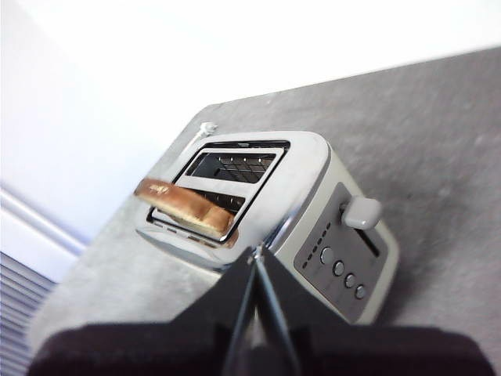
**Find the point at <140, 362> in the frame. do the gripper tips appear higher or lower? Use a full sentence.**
The gripper tips are higher in the frame.

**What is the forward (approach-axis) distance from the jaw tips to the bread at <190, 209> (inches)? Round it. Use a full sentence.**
Counting only the direction the gripper points, the bread at <190, 209> is ahead of the jaw tips by 6 in.

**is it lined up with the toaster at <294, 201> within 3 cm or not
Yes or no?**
no

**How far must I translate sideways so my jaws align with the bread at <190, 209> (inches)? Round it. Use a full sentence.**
For the fingers to line up with the bread at <190, 209>, the hand should shift 2 in left.

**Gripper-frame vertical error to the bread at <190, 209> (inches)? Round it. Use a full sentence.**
The TCP, moving up or down in the gripper frame to center on the bread at <190, 209>, needs to go 2 in down.

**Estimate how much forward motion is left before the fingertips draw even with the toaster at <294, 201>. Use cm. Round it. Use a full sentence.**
Along the tool axis, the toaster at <294, 201> sits beyond the tool tip by 14 cm.

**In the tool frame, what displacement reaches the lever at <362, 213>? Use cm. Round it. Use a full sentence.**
In the end effector's frame, the offset from the fingertips to the lever at <362, 213> is 8 cm right, 5 cm down and 15 cm forward.

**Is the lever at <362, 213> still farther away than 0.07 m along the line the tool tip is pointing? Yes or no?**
yes

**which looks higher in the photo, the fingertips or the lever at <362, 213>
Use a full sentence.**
The lever at <362, 213> is higher in the photo.

